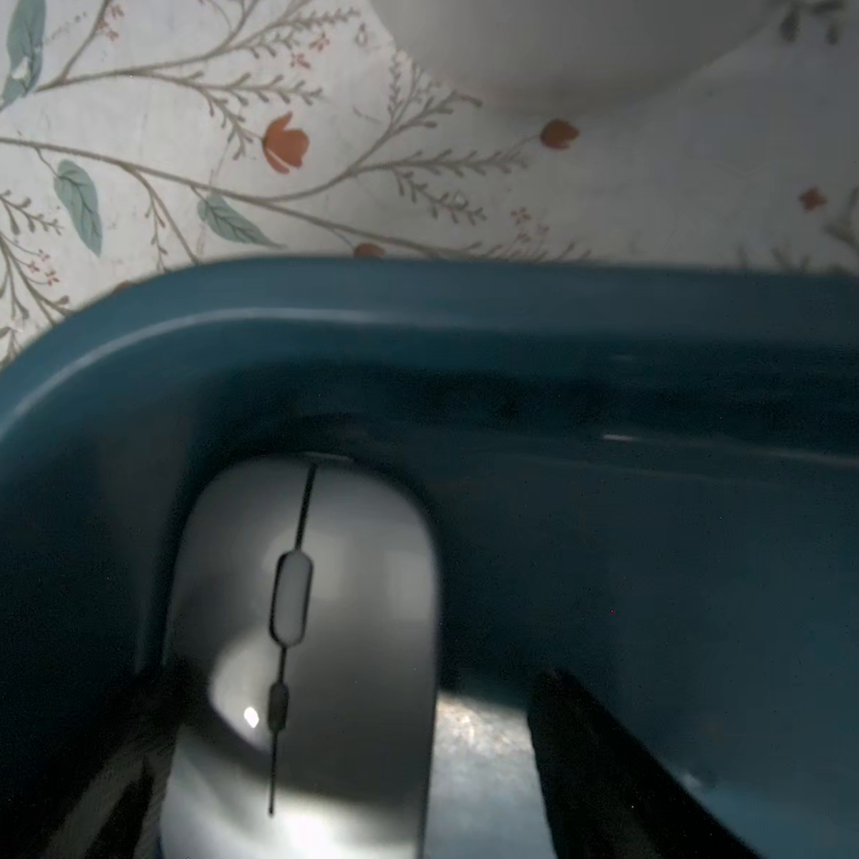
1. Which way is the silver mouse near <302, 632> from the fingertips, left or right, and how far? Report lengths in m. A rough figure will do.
0.01 m to the left.
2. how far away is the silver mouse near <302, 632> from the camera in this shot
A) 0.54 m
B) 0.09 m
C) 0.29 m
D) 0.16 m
B) 0.09 m
